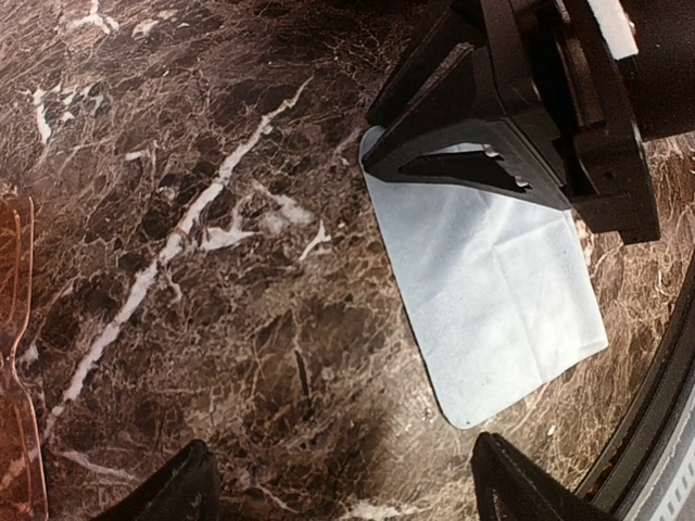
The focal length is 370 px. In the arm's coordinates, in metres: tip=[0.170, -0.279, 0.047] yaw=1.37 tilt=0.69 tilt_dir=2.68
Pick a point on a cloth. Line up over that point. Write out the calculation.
Cloth: pixel (489, 282)
Going straight down, the gripper lands at: (325, 432)
Offset right in the picture ≈ 0.071 m
Offset up in the picture ≈ 0.056 m
Picture right, in the arm's axes = (cos(yaw), sin(yaw)) = (cos(1.37), sin(1.37)) = (0.199, 0.980)
Picture up, in the arm's axes = (-sin(yaw), cos(yaw)) = (-0.980, 0.199)
Move = offset right · picture right + offset up · picture up = 0.071 · (0.199, 0.980) + 0.056 · (-0.980, 0.199) = (-0.041, 0.081) m
New position = tip + move = (0.170, -0.279) + (-0.041, 0.081) = (0.129, -0.198) m
Distance to move = √((-0.041)² + 0.081²) = 0.091 m
Lined up before moving (within 0.02 m)? 0.091 ≥ 0.02, so no
